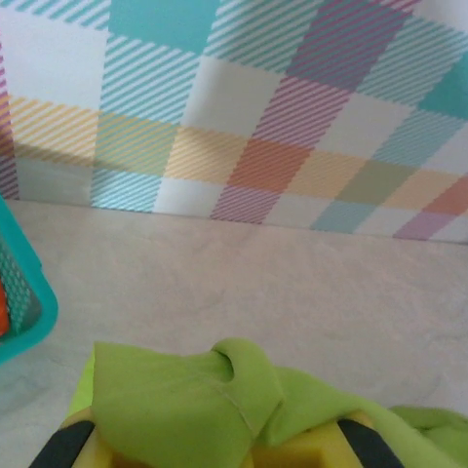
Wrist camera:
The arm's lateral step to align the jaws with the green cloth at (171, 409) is 8mm to the left.
